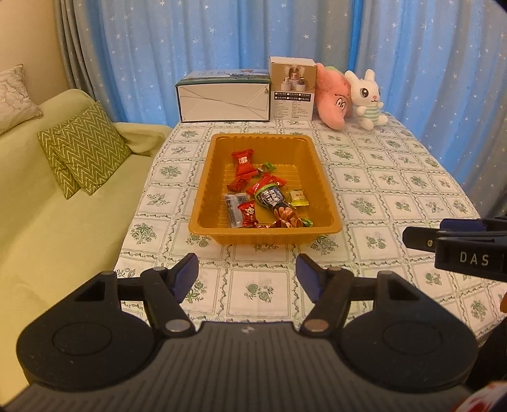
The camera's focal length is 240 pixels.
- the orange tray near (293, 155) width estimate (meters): 0.21
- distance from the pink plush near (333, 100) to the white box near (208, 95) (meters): 0.37
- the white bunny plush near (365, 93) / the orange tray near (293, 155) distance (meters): 0.34
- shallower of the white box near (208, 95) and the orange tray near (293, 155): orange tray
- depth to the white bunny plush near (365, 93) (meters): 0.59
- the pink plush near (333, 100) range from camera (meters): 0.64
